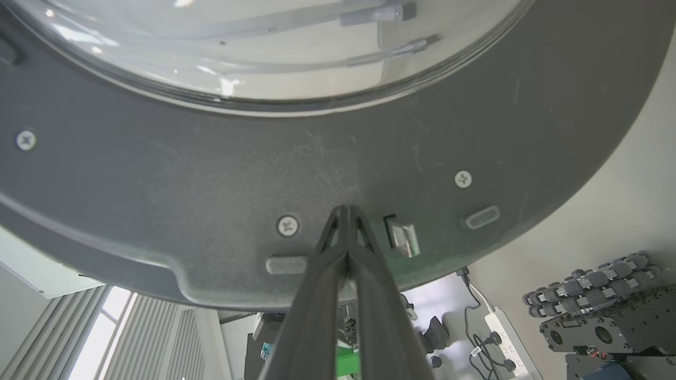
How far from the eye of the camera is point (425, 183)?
0.453 feet

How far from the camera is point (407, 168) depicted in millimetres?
139

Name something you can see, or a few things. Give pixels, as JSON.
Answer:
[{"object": "small metal latch hook", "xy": [403, 238]}, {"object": "screw", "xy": [288, 226]}]
